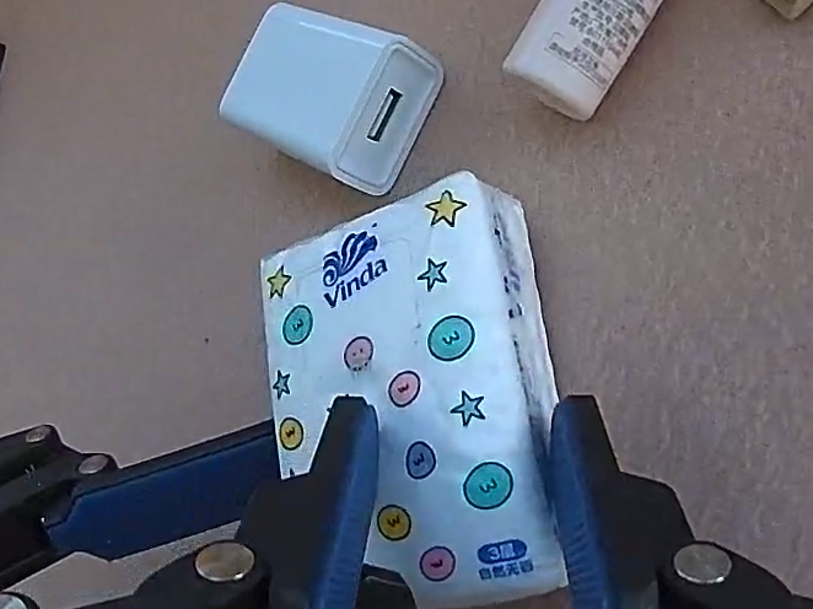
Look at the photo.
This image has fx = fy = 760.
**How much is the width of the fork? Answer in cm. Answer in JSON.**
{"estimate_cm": null}

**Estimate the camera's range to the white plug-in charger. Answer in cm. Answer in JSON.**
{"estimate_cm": 16.5}

